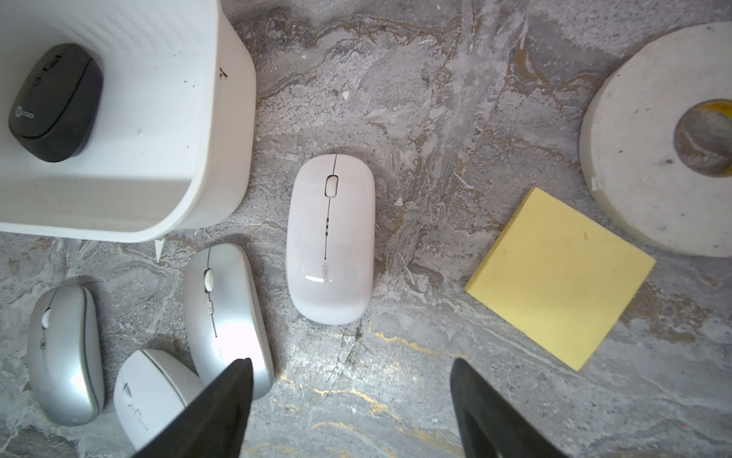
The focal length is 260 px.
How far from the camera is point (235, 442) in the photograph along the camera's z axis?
0.083 metres

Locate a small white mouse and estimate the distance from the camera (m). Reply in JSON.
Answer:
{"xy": [152, 392], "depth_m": 0.188}

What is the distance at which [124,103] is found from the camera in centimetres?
22.9

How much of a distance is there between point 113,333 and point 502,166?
34.3 centimetres

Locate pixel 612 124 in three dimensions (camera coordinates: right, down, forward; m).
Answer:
(0.157, -0.057, 0.154)

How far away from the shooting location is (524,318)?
159 mm

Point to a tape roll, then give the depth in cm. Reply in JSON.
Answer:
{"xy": [641, 139], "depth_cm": 15.1}

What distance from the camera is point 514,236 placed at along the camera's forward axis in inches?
6.40

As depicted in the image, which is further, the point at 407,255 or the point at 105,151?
the point at 105,151

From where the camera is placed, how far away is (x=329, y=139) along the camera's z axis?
197 millimetres

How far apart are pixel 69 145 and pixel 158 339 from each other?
0.174 m

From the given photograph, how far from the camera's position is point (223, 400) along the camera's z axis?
7.5 centimetres

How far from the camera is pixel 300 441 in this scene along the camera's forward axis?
191mm

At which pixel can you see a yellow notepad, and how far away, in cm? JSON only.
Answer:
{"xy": [562, 278], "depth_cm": 15.7}

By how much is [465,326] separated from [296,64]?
22.2cm

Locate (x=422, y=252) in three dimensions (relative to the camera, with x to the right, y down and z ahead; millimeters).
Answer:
(50, 17, 181)

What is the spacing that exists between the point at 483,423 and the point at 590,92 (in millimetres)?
200

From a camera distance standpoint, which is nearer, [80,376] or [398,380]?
[398,380]

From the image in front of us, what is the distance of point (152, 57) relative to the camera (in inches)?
8.83
